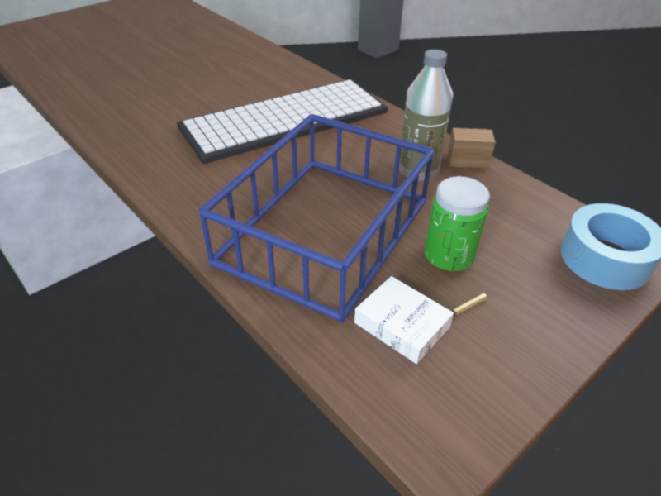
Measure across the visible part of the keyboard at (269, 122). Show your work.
True size ≈ 35.4 cm
Edge pixels: (188, 143), (373, 97)
Apparent size = √((373 − 188)² + (143 − 97)²) = 191 px
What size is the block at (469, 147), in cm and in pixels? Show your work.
True size ≈ 6.9 cm
Edge pixels: (449, 147), (492, 149)
Apparent size = √((492 − 449)² + (149 − 147)²) = 43 px
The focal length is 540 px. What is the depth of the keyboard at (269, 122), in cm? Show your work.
Distance = focal length × true size / apparent size = 540 × 35.4 / 191 = 100.1 cm
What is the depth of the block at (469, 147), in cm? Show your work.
Distance = focal length × true size / apparent size = 540 × 6.9 / 43 = 86.7 cm
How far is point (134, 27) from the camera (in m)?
1.295
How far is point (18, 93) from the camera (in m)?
1.637
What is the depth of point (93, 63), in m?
1.149
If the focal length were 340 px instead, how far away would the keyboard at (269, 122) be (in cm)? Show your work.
Distance = focal length × true size / apparent size = 340 × 35.4 / 191 = 63.0 cm
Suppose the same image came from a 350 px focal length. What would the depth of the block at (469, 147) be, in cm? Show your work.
Distance = focal length × true size / apparent size = 350 × 6.9 / 43 = 56.2 cm
